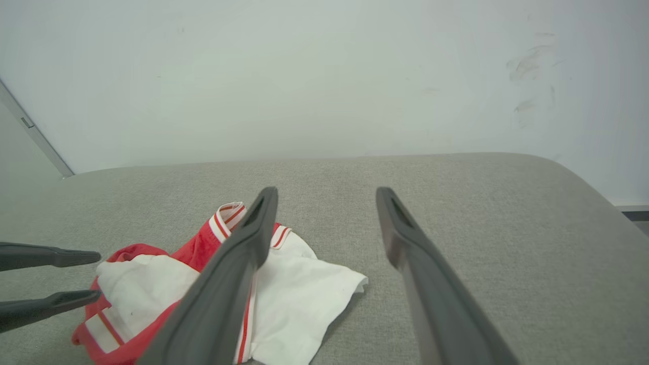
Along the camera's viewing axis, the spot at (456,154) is 45.5 cm out.
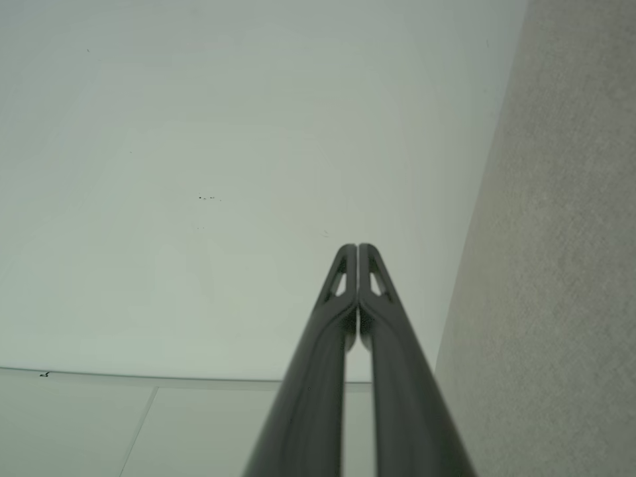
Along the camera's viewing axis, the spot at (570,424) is 19.3 cm out.
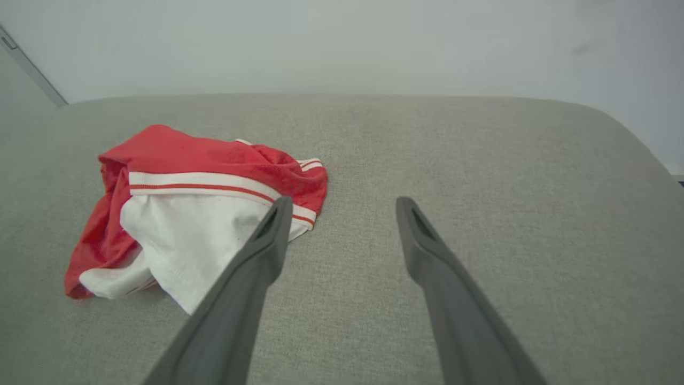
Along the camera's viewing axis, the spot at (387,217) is 25.2 cm out.
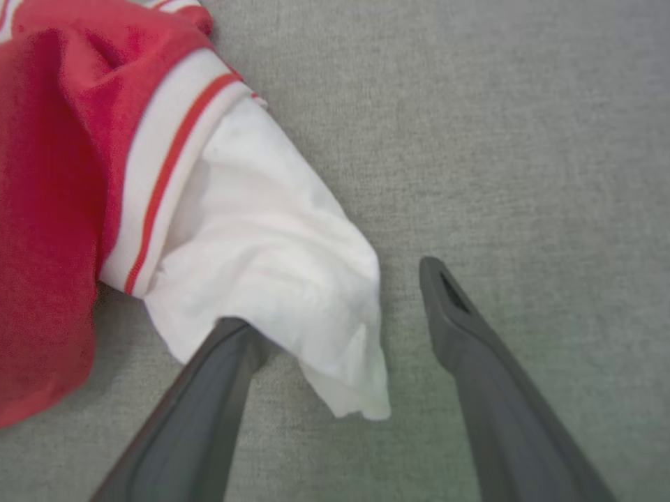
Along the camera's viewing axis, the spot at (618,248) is 10.8 cm out.
